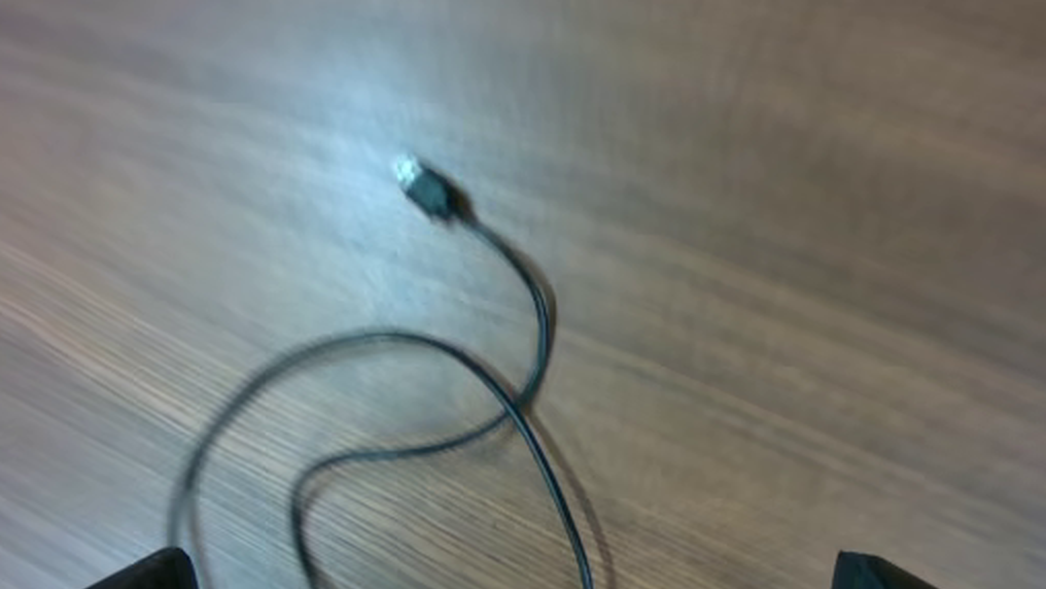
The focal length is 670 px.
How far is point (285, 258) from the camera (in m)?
0.276
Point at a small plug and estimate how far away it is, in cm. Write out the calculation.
Position in the image: (431, 190)
Edge pixels: (397, 160), (463, 219)
Apparent size = √((463 − 397)² + (219 − 160)²) = 89 px
Physical size ≈ 3.6 cm
Distance = focal length × physical size / apparent size = 670 × 3.6 / 89 = 27.1 cm
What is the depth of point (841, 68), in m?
0.227
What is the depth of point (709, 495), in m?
0.230
